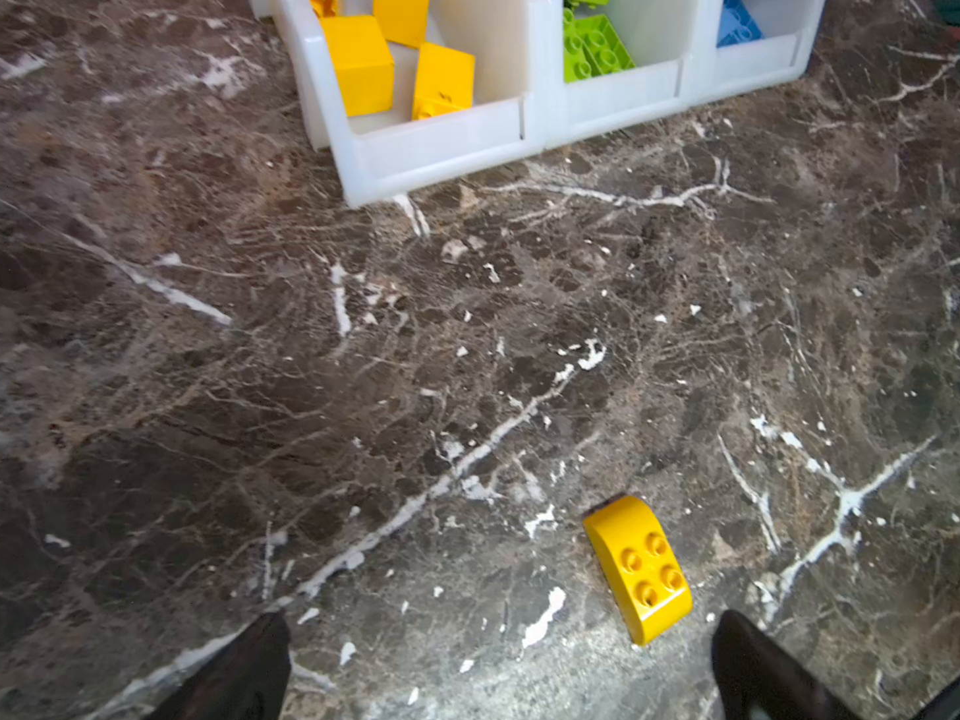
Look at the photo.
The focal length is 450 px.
[request] The single yellow lego less wide than 3 inches?
[reply] Yes
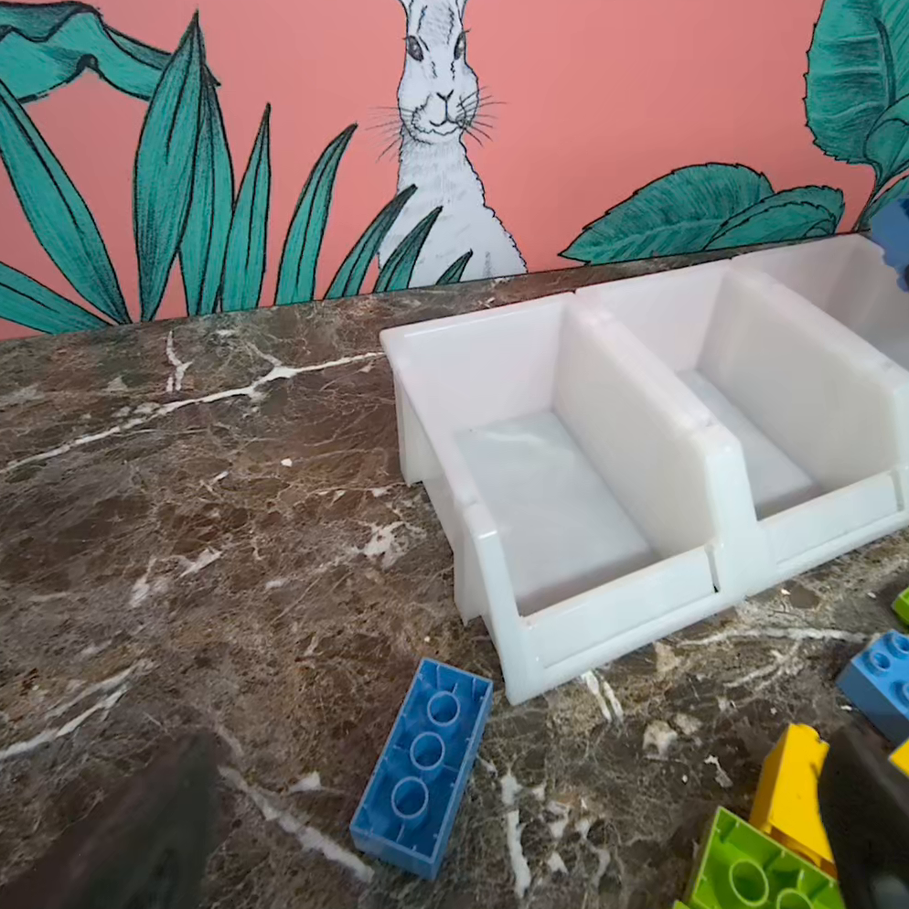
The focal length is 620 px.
[request] The lone blue brick less wide than 0.59 inches?
[reply] No
